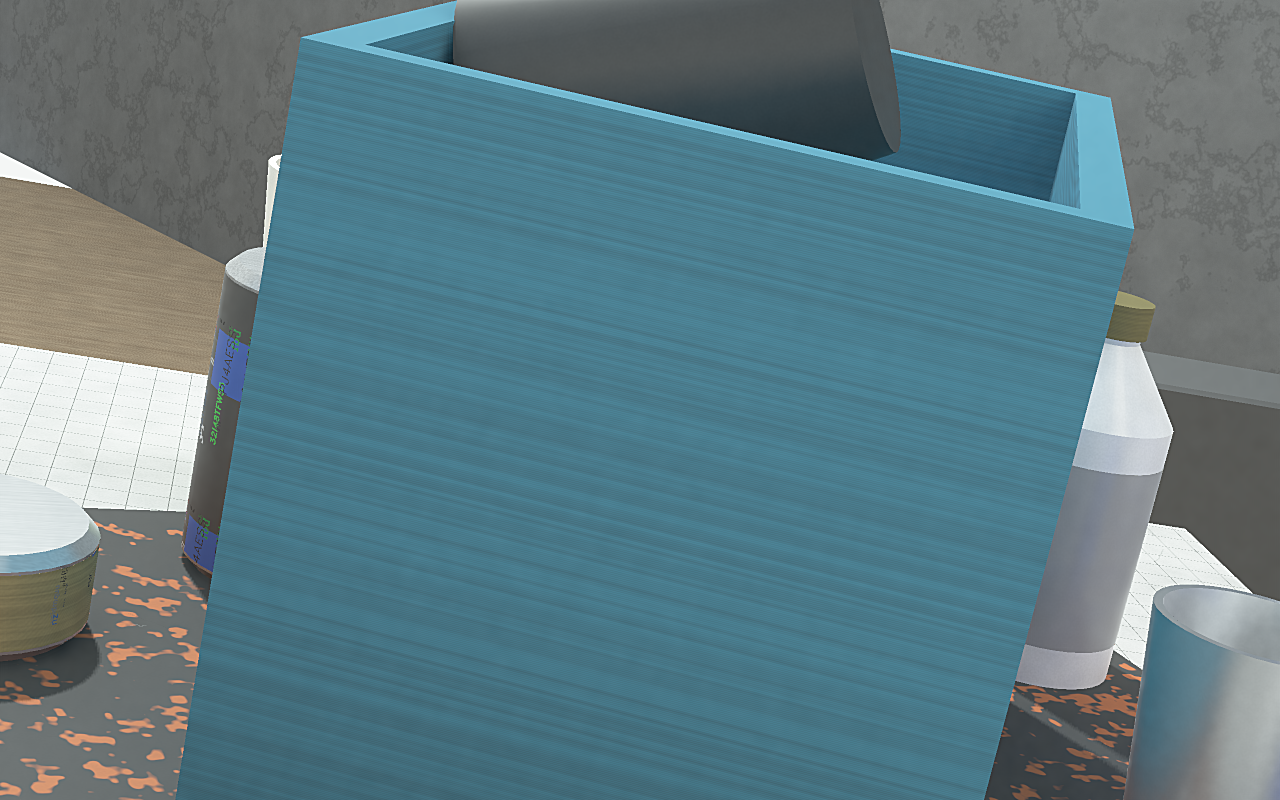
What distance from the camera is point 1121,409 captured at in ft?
2.804

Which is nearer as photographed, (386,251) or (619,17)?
(386,251)

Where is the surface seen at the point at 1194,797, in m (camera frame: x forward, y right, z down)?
(0.702, 0.167, 0.120)

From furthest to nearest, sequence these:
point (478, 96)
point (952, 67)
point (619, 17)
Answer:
point (952, 67)
point (619, 17)
point (478, 96)

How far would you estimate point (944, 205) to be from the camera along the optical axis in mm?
536

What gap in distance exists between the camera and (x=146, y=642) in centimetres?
74.7

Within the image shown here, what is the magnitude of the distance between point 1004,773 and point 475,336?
1.021 ft

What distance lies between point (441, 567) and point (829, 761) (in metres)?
0.107

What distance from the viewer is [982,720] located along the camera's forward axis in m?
0.562

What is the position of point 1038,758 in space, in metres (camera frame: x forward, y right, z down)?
(0.806, 0.138, 0.124)

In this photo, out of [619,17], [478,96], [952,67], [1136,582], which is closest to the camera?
[478,96]

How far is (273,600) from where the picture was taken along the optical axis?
588 millimetres

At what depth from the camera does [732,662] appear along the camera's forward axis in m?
0.570

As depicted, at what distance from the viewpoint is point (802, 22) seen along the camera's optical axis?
2.049ft

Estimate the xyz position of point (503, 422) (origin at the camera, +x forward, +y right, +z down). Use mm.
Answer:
(566, -33, 5)

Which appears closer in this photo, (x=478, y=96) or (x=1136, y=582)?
(x=478, y=96)

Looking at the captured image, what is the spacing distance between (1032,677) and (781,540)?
13.45 inches

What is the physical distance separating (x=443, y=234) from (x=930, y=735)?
16.9 cm

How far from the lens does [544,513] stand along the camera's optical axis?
570 millimetres

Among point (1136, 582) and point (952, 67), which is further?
point (1136, 582)

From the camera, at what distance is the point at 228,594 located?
0.590 m

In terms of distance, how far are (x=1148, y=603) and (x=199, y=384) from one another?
428 mm

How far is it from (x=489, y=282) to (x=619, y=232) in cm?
3.4
